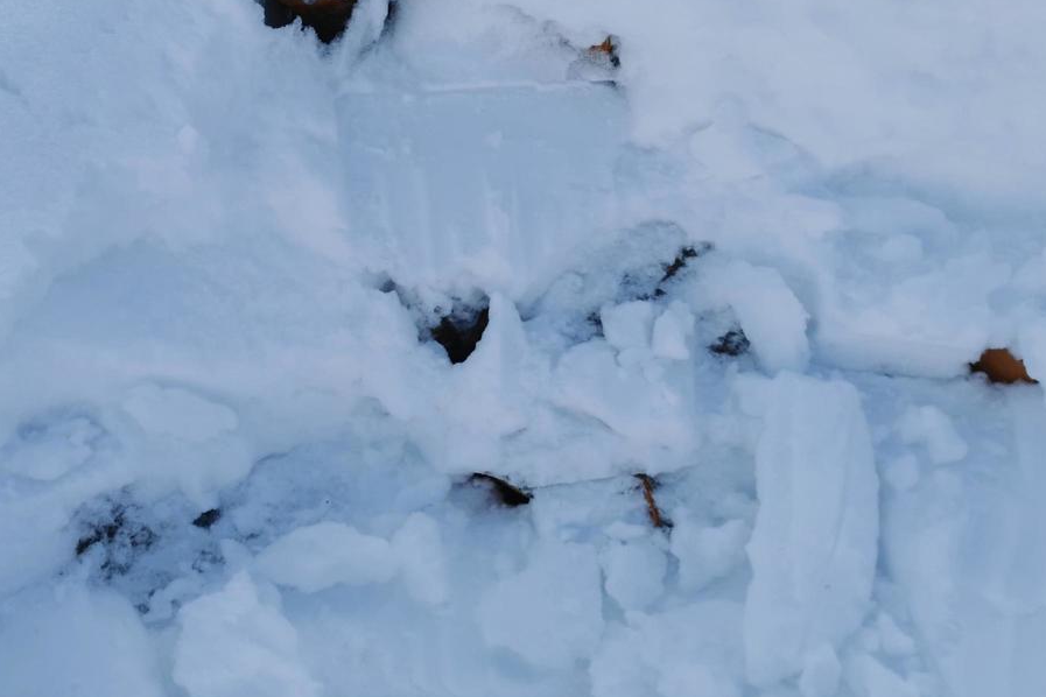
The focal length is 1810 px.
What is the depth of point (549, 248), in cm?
136.4
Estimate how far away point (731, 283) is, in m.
1.359
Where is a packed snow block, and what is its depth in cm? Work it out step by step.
Pixel: (808, 525)
Edges: (793, 674), (823, 382)
Size in the image = sqrt((823 - 793)^2 + (674 - 382)^2) = 294 px
Real size ≈ 21.0 cm
Depth = focal length * real size / size in the image = 1810 * 21.0 / 294 = 129.3 cm
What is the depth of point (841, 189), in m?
1.345
